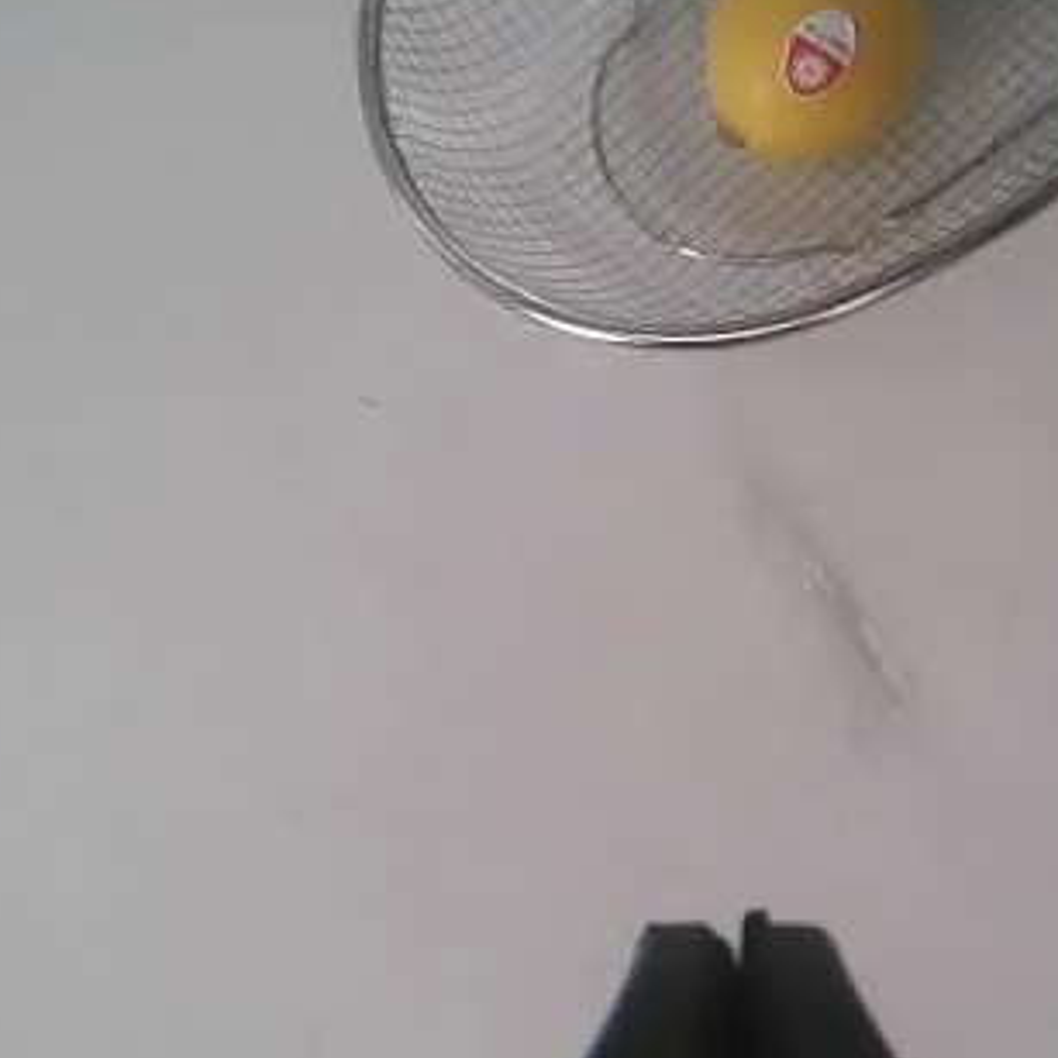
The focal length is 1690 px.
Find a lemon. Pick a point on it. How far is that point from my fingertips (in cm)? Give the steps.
Where the fingertips would meet: at (734, 1047), depth ≈ 12.0 cm
Lemon: at (821, 18), depth ≈ 43.8 cm
Ahead = object depth - fingertip depth = 43.8 - 12.0 = 31.8 cm
Right of the fingertips ≈ 2.7 cm
Down from the fingertips ≈ -18.0 cm
Straight-line distance = √(ahead² + right² + down²) = √(31.8² + 2.7² + (-18.0)²) = 36.6 cm
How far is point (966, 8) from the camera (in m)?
0.49
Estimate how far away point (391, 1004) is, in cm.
45.8
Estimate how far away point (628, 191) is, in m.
0.50
